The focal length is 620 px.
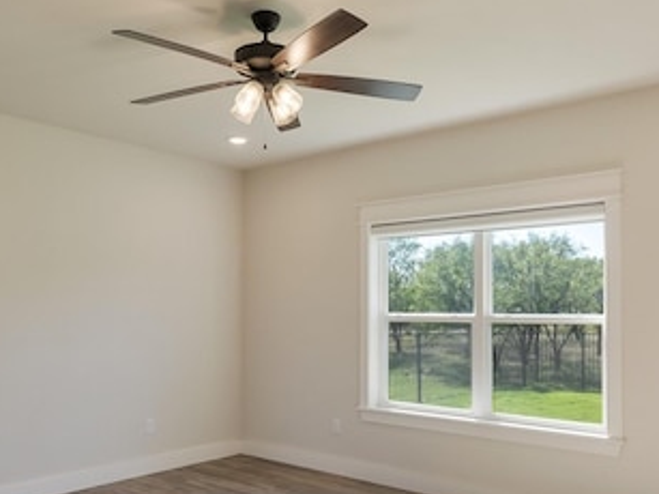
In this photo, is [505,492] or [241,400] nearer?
[505,492]

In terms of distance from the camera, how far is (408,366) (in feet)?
16.3

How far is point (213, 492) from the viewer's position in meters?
4.49

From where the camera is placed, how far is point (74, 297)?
470 cm

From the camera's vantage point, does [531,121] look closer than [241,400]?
Yes

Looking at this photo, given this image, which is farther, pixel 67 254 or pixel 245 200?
pixel 245 200

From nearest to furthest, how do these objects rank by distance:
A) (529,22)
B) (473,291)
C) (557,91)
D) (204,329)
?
(529,22) → (557,91) → (473,291) → (204,329)

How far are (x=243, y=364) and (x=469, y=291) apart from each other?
235 cm

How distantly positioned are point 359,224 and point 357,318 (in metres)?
0.77

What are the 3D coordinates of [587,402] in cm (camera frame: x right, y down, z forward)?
(167, 102, 399)

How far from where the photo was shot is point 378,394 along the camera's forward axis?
16.5ft

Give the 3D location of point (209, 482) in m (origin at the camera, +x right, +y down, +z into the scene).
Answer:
(-0.95, 1.87, 4.77)

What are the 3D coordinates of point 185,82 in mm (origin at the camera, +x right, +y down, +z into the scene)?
(-846, -946, 3770)

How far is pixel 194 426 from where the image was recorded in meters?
5.41

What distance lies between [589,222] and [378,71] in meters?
1.70

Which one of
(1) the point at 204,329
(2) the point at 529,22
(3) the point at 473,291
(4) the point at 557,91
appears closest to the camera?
(2) the point at 529,22

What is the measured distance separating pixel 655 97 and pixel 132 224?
3832mm

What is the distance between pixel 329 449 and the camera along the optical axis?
5137mm

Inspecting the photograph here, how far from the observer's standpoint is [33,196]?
4532 mm

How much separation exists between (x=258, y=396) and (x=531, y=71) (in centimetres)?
363

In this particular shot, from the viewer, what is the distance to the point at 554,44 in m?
3.26

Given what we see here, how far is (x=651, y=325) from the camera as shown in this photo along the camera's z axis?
3687 millimetres

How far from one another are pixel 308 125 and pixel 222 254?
5.84 ft
